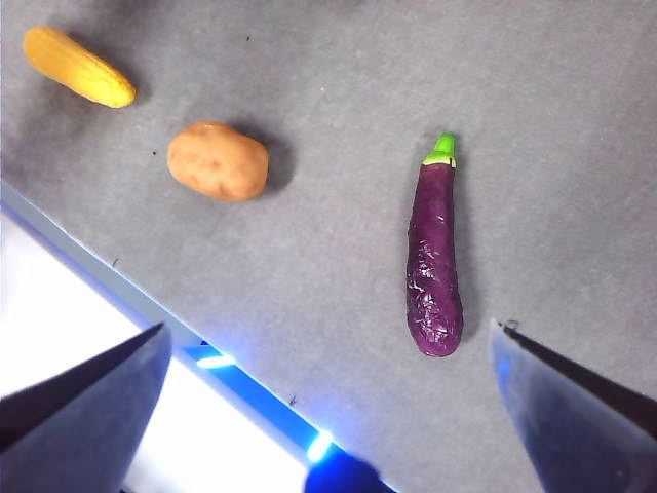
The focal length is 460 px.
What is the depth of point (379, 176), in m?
0.391
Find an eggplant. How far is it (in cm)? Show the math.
Location: (435, 257)
Opposite edges: (428, 155), (436, 357)
Size in the image = √((436 − 428)² + (357 − 155)²) = 202 px
Actual size ≈ 15.4 cm
Depth = focal length × actual size ÷ size in the image = 460 × 15.4 ÷ 202 = 35.1 cm
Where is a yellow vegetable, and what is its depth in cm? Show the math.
Location: (78, 68)
Opposite edges: (66, 86), (90, 51)
Size in the image = √((90 − 66)² + (86 − 51)²) = 42 px
Actual size ≈ 4.2 cm
Depth = focal length × actual size ÷ size in the image = 460 × 4.2 ÷ 42 = 46.0 cm
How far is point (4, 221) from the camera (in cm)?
49.2
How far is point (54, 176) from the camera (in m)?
0.477
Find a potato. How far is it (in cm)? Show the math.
Location: (217, 162)
Opposite edges: (172, 140), (266, 183)
Size in the image = √((266 − 172)² + (183 − 140)²) = 103 px
Actual size ≈ 8.5 cm
Depth = focal length × actual size ÷ size in the image = 460 × 8.5 ÷ 103 = 38.0 cm
